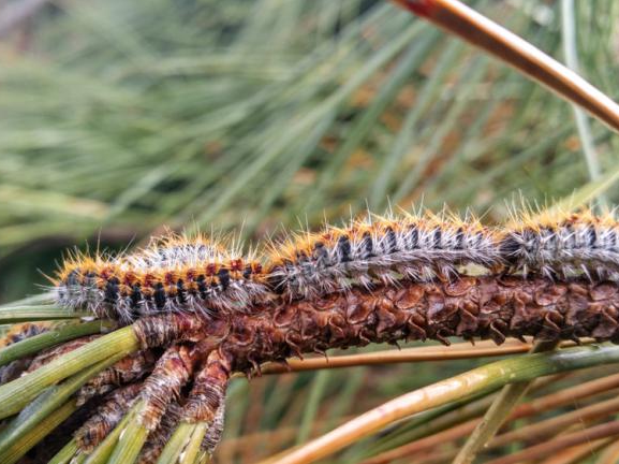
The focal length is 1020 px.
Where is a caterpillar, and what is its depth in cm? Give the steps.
Location: (163, 279)
Edges: (56, 286), (264, 275)
Apparent size = sqrt((264 - 56)^2 + (286 - 275)^2) = 208 px
Real size: about 2.9 cm
Depth = focal length * real size / apparent size = 1020 * 2.9 / 208 = 14.2 cm
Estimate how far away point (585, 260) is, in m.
0.139
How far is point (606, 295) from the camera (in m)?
0.135
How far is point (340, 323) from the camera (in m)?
0.140
